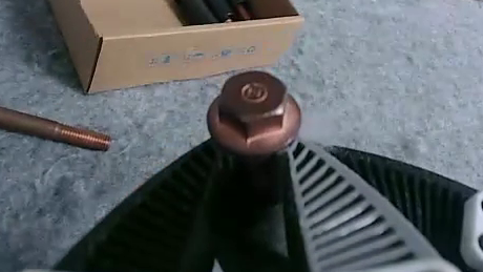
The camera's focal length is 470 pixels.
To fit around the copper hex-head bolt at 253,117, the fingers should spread 2.2 centimetres.
